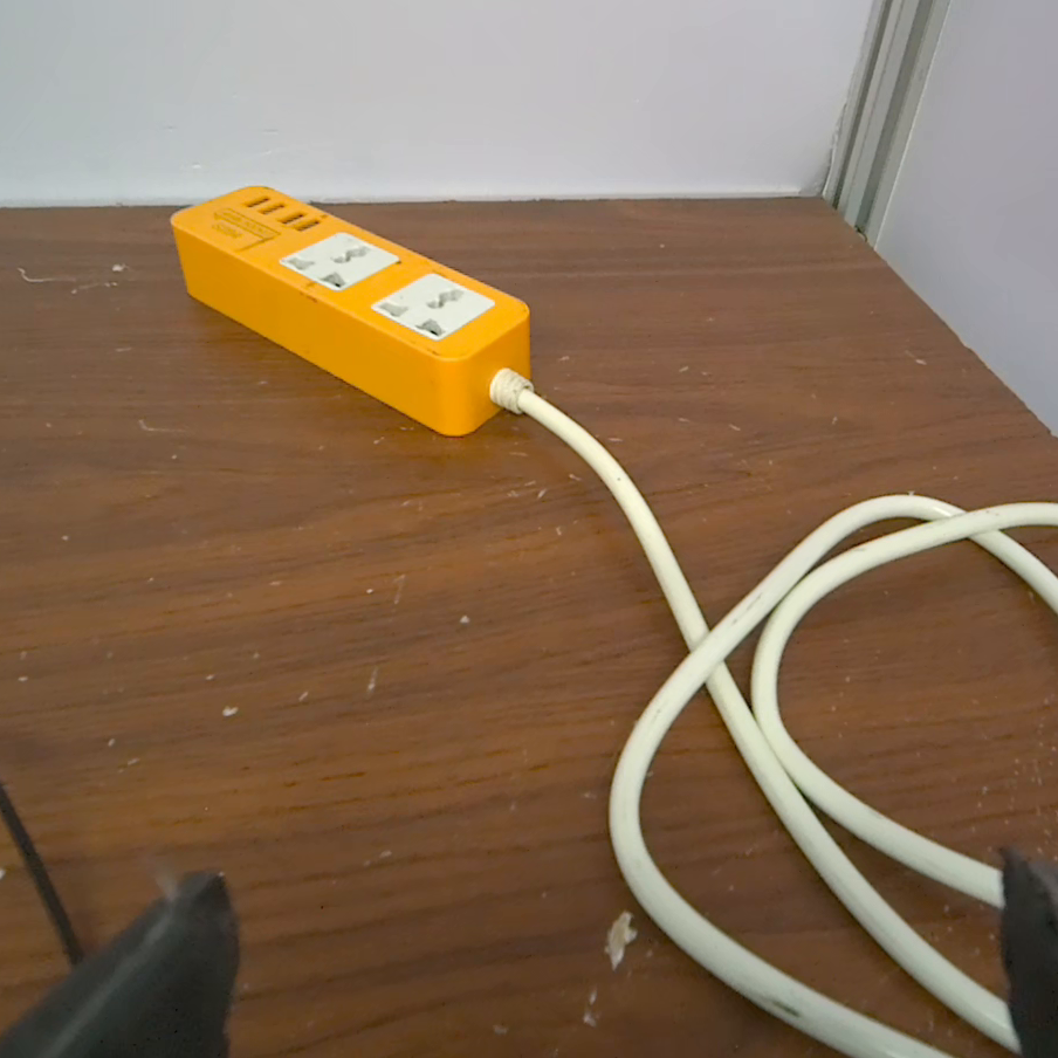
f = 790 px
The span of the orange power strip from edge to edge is 59 mm.
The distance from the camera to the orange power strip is 283 mm.
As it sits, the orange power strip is 34 mm tall.
